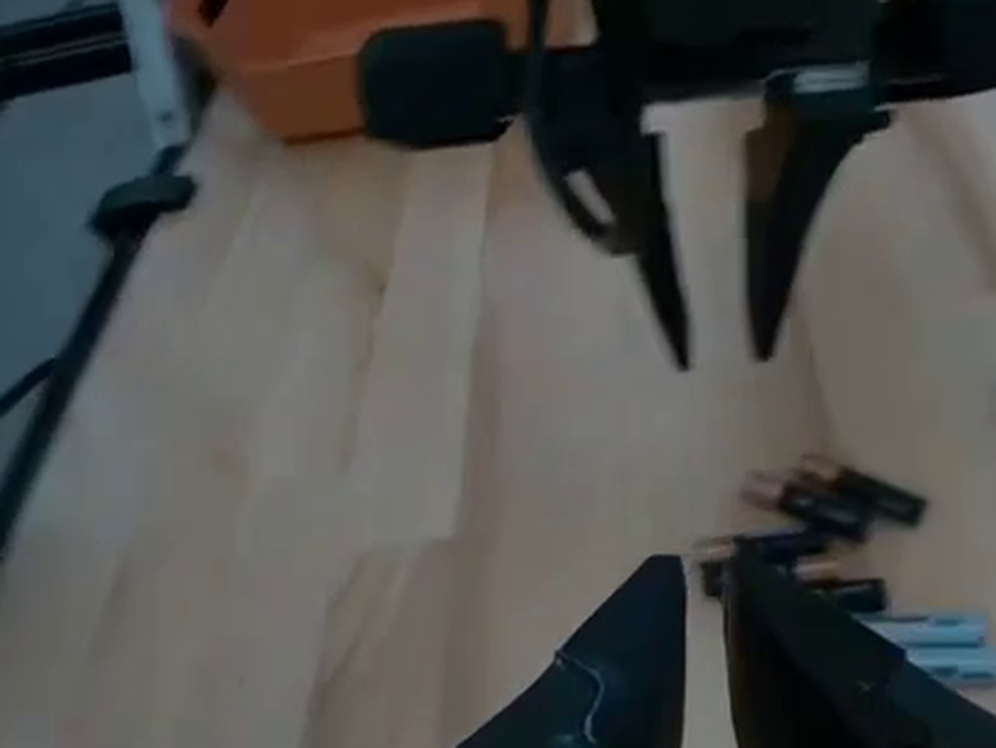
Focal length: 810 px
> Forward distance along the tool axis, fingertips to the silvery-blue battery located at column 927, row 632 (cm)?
10.5 cm along the approach axis.
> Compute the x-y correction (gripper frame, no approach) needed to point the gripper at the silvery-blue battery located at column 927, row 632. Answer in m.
In the gripper's frame, pointing the fingers straight at the silvery-blue battery located at column 927, row 632 calls for a shift of 0.079 m right and 0.075 m down.
